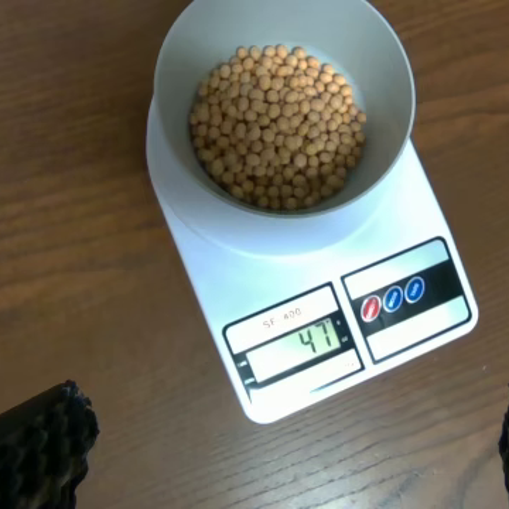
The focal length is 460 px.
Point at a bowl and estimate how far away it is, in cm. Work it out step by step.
Location: (341, 28)
Opposite edges: (157, 108), (413, 108)
Apparent size = 413 - 157 = 256 px
Physical size ≈ 11.8 cm
Depth = focal length × physical size / apparent size = 460 × 11.8 / 256 = 21.2 cm
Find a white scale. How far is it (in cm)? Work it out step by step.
Location: (334, 294)
Opposite edges: (188, 272), (426, 177)
Apparent size = √((426 - 188)² + (272 - 177)²) = 256 px
Physical size ≈ 15.0 cm
Depth = focal length × physical size / apparent size = 460 × 15.0 / 256 = 27.0 cm
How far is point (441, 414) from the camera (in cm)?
28.6
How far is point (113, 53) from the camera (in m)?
0.287
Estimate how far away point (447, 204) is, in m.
0.301
